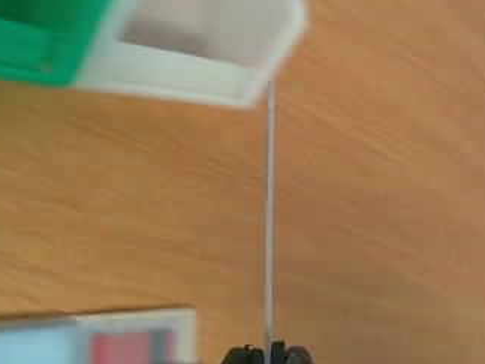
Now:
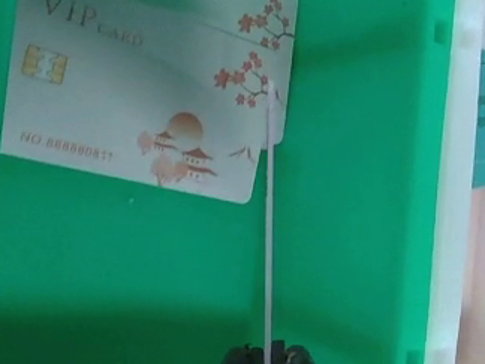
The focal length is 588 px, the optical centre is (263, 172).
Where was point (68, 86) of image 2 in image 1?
out of view
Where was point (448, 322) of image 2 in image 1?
out of view
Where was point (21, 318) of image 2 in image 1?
out of view
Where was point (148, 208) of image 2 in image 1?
out of view
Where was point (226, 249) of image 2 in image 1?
out of view
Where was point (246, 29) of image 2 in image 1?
out of view
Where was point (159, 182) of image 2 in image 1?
out of view
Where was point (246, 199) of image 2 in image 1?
out of view
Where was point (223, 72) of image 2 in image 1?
out of view
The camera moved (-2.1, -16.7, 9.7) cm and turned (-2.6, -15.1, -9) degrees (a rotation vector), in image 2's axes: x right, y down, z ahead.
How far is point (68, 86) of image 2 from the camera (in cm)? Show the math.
In image 1: out of view, so can't triangulate
Estimated depth ~ 17.0 cm
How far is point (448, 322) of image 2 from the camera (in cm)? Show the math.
In image 1: out of view, so can't triangulate
Estimated depth ~ 16.0 cm
